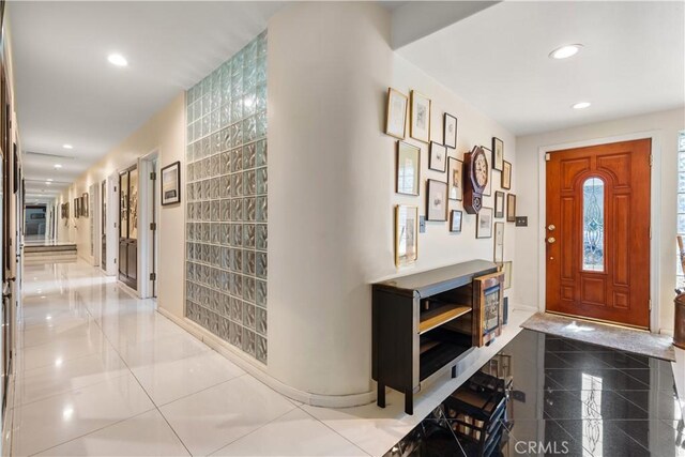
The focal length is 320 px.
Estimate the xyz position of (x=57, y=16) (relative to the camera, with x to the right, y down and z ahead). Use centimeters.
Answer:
(-201, -149, 226)

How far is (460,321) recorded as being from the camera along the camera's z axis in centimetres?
247

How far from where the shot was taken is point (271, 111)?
226 cm

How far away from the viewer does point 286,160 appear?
84.3 inches

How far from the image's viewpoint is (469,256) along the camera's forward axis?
318 centimetres

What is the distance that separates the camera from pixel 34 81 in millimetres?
3260

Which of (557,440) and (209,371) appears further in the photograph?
(209,371)

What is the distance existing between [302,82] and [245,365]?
2089mm

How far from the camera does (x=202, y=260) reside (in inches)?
124

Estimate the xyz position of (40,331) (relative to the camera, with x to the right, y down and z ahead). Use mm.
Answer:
(-3043, 1034, 3229)

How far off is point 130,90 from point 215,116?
1.27 meters

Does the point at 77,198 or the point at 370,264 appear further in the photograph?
the point at 77,198

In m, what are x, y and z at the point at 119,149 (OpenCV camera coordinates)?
(-3.93, -1.40, 5.65)

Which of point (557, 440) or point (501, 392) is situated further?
point (501, 392)

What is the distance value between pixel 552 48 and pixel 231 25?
228 cm

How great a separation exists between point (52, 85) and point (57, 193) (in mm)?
14019

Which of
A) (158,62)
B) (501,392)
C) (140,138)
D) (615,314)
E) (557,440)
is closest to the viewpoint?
(557,440)

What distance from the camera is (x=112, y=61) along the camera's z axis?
2.84 m

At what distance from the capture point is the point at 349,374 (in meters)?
2.01

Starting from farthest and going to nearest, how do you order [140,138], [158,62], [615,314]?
1. [140,138]
2. [615,314]
3. [158,62]

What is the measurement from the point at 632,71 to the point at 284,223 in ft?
9.71

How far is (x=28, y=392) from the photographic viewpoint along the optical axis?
6.86ft

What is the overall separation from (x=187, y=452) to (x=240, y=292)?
1181mm
